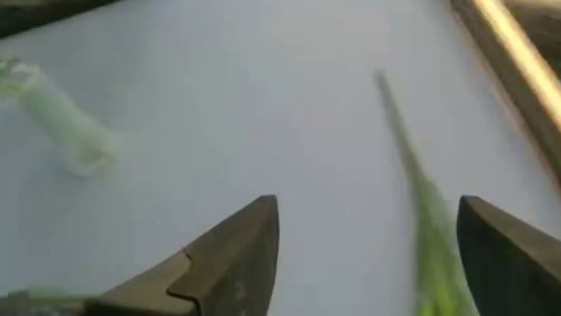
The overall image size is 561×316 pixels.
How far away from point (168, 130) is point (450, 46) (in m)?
0.295

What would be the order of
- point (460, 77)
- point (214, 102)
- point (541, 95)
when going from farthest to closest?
1. point (214, 102)
2. point (460, 77)
3. point (541, 95)

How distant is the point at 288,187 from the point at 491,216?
29.1 cm

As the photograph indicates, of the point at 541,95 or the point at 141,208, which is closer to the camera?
the point at 541,95

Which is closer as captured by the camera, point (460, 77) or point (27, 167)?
point (460, 77)

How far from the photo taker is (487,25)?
15.16 inches

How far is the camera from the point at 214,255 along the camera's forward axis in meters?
0.073

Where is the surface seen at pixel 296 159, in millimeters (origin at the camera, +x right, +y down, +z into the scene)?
(15, 1, 386)

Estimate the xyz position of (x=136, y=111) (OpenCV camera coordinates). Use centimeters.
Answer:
(-15.1, -5.0, 47.2)

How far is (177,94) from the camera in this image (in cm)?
46.7

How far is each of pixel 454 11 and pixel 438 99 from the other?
0.114 m

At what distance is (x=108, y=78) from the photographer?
0.509 meters

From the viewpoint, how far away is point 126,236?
398 mm

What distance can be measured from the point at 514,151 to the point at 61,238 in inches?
16.12

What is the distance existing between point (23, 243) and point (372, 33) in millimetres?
395

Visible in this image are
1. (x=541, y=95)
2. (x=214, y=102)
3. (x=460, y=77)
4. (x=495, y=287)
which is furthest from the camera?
(x=214, y=102)

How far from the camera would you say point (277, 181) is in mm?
382

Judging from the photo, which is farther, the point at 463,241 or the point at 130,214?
the point at 130,214

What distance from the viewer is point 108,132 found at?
0.466 m

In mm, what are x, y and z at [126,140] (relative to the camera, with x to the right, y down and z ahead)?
(-156, -18, 455)

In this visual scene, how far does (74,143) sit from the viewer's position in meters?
0.415

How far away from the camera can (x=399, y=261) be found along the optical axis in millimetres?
318

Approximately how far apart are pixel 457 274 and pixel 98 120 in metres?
0.389
